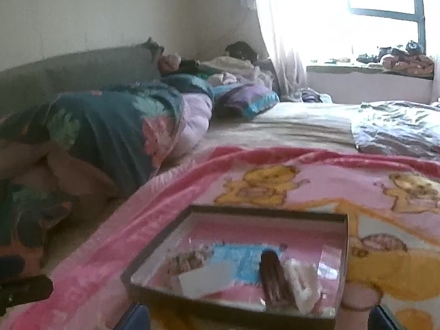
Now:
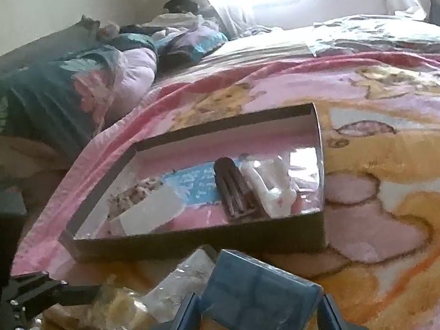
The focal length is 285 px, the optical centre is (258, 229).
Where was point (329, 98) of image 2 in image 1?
[361, 204]
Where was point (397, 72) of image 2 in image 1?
[424, 183]
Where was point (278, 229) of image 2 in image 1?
[302, 322]
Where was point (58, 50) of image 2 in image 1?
[121, 66]
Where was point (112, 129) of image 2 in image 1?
[167, 176]
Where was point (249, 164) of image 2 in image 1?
[289, 263]
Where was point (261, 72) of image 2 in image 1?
[307, 158]
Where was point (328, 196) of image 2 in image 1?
[343, 300]
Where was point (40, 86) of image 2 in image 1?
[111, 119]
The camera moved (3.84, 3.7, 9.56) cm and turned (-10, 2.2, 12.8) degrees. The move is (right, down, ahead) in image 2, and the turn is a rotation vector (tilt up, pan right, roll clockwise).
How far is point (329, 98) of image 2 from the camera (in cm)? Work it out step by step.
In image 1: (361, 204)
Lens distortion: too large to triangulate
Depth ≈ 44.7 cm
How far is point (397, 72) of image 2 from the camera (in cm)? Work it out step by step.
In image 1: (424, 183)
Lens distortion: too large to triangulate
Depth ≈ 48.9 cm
